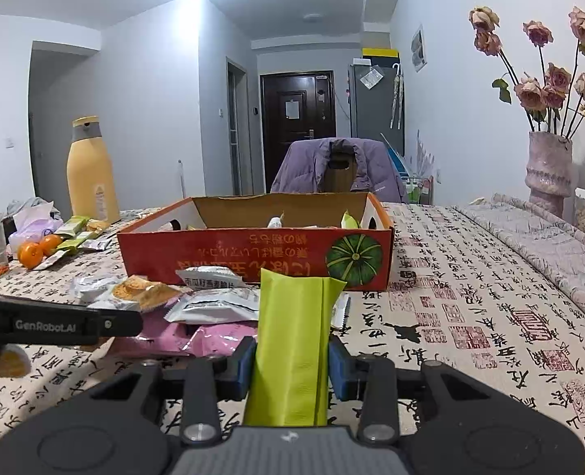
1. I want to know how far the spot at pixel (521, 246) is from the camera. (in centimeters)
40.1 centimeters
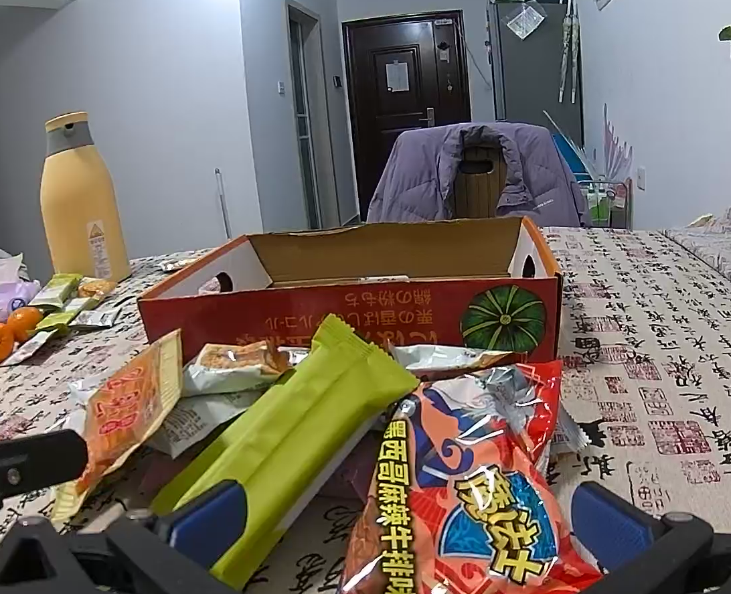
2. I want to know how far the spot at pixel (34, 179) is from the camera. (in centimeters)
322.6 centimeters
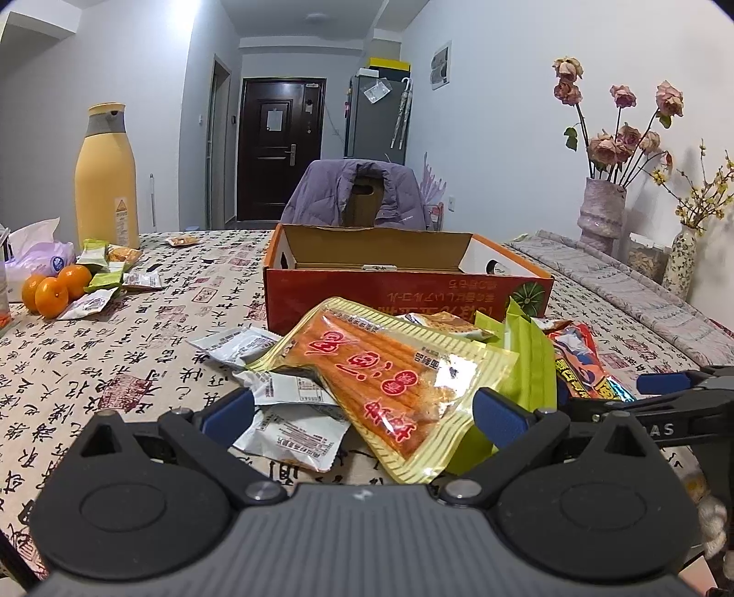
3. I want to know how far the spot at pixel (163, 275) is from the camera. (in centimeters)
46.5 centimeters
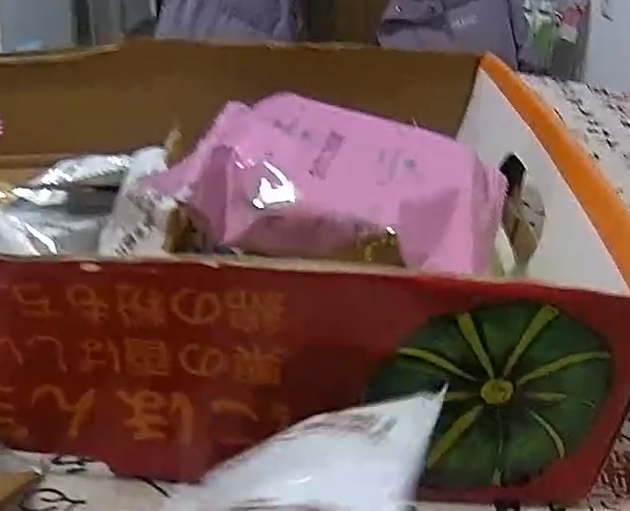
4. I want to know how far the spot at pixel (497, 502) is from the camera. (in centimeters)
18.1 centimeters
